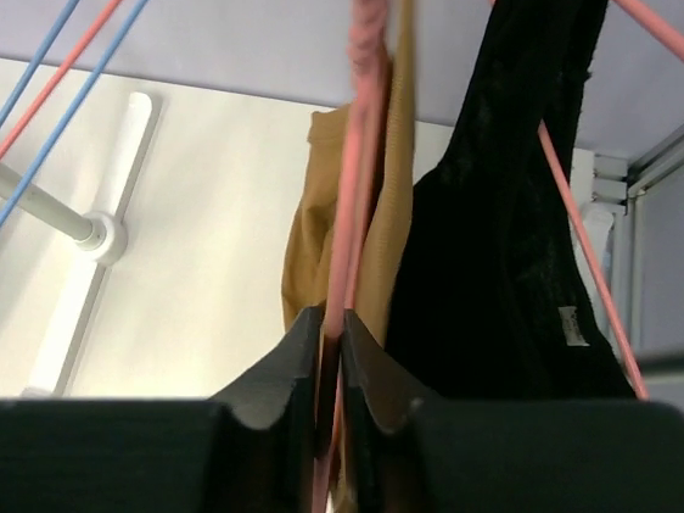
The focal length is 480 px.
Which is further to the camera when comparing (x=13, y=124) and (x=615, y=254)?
(x=13, y=124)

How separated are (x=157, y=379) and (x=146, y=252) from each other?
0.463 feet

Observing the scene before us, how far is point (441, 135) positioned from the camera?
1.856ft

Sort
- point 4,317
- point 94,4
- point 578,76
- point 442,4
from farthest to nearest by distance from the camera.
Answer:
point 4,317 > point 94,4 > point 442,4 > point 578,76

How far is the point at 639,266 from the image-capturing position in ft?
1.776

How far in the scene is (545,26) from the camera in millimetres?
185

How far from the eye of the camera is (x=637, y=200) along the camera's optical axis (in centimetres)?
56.4

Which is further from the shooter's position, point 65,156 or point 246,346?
point 65,156

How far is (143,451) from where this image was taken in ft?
0.104

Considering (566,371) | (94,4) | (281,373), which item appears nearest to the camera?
(281,373)

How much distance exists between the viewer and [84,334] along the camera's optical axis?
0.507 metres

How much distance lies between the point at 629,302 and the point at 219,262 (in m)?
0.460

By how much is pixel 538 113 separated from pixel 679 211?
0.393 metres

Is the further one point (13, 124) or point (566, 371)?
point (13, 124)

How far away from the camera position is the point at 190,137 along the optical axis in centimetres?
57.2

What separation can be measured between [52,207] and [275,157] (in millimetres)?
241

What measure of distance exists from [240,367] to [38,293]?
246 millimetres

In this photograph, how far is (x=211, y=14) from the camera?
46.6 centimetres

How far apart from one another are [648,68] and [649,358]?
0.276 m

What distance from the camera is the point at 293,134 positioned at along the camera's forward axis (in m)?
0.570

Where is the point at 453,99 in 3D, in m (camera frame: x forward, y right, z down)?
(0.526, 0.123, -0.173)

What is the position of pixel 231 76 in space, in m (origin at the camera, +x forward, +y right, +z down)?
(0.561, -0.131, -0.214)

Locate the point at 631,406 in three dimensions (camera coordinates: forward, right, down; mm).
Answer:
(34, 21, 11)
